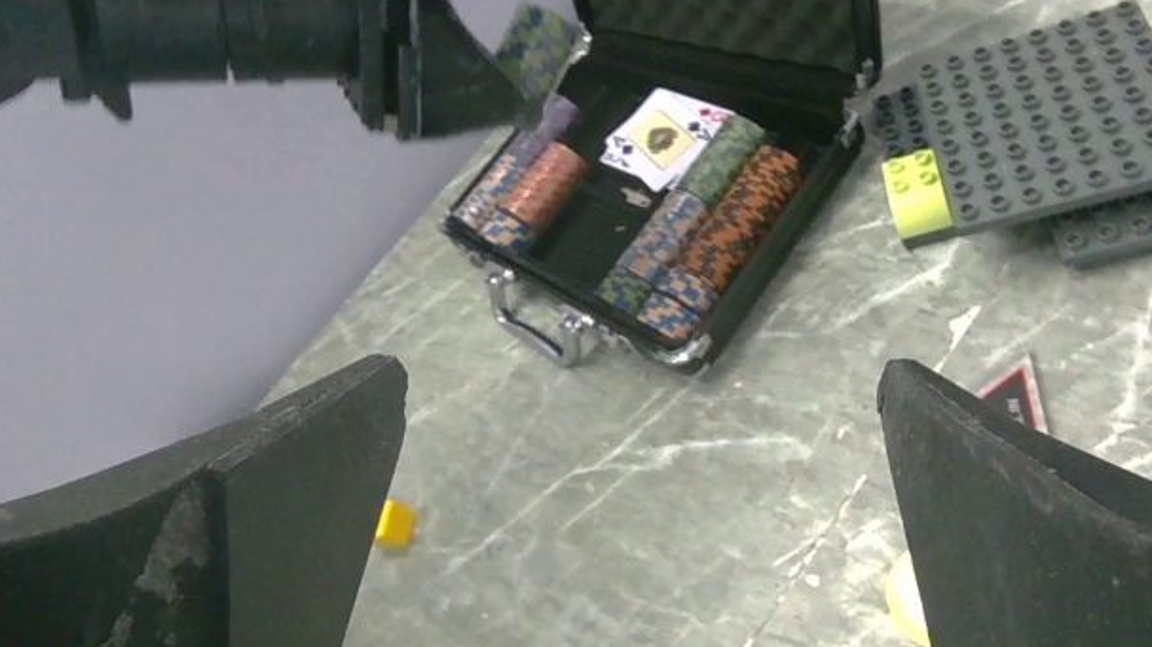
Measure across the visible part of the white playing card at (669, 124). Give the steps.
Real span ≈ 7.6 cm
Endpoints: (631, 173), (692, 97)
Apparent span = sqrt((692 - 631)^2 + (173 - 97)^2) = 97 px
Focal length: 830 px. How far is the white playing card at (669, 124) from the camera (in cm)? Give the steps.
Distance = focal length * real span / apparent span = 830 * 7.6 / 97 = 65.0 cm
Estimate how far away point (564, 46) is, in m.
0.463
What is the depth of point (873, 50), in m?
0.532
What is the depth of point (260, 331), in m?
0.758
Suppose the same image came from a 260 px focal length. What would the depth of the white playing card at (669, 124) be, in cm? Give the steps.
Distance = focal length * real span / apparent span = 260 * 7.6 / 97 = 20.4 cm
